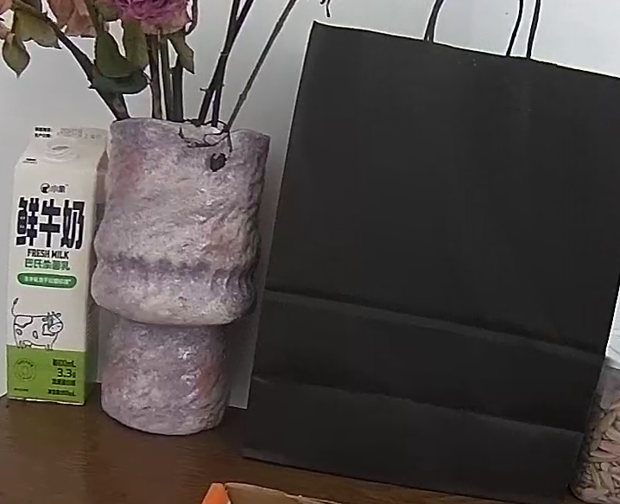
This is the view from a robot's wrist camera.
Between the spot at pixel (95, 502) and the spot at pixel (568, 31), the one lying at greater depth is the spot at pixel (568, 31).
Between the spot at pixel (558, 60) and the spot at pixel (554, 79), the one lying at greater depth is the spot at pixel (558, 60).
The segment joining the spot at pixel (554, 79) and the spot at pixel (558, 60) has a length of 118 mm.
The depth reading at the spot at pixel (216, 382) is 517 mm.
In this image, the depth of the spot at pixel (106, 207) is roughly 484 mm.
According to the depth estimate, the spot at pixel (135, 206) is 462 mm from the camera.
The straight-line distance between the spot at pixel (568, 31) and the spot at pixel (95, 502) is 537 mm.
